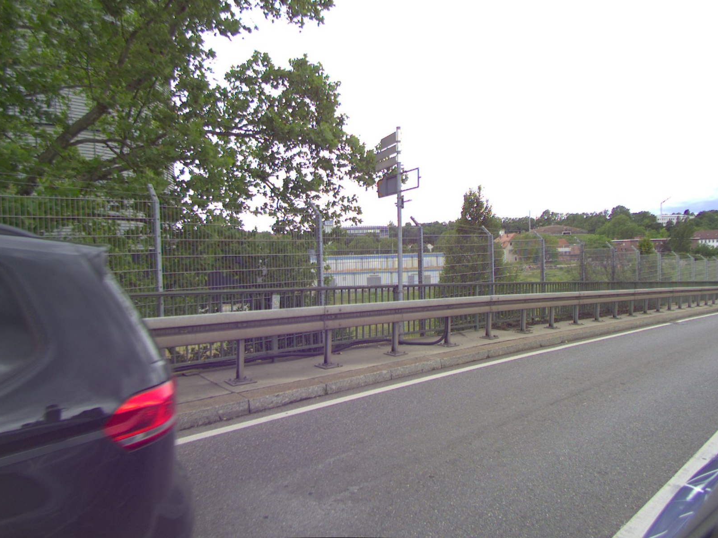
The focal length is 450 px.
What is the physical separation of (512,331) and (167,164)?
7295 mm

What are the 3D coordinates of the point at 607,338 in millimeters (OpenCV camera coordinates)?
(5302, 1430, 9758)

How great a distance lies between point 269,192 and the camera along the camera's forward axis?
457 inches

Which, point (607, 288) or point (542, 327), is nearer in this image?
point (542, 327)

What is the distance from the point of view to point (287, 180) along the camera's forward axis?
31.6 feet

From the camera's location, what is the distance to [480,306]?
326 inches

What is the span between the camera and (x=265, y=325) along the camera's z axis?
207 inches

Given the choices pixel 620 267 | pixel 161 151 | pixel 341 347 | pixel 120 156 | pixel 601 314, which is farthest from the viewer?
pixel 341 347

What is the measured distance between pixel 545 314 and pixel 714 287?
14.0 metres

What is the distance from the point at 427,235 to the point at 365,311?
2.98m

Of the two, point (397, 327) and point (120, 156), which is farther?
point (120, 156)

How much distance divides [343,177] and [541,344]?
259 inches

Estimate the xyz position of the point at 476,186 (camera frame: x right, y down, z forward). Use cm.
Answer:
(384, -262, 1474)

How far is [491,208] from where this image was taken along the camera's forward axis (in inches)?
570

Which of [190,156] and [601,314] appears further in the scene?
[601,314]

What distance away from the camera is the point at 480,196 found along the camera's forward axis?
14.6 meters

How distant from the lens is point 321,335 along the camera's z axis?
8.72 meters

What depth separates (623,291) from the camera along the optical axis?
13.1 meters

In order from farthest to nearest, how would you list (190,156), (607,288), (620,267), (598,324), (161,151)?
(620,267) > (607,288) > (598,324) > (190,156) > (161,151)

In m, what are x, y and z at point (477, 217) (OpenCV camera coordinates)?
(3.78, -1.61, 14.46)

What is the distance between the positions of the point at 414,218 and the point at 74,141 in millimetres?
6265

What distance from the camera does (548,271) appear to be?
1215cm

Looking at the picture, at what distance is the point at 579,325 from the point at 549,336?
7.24ft
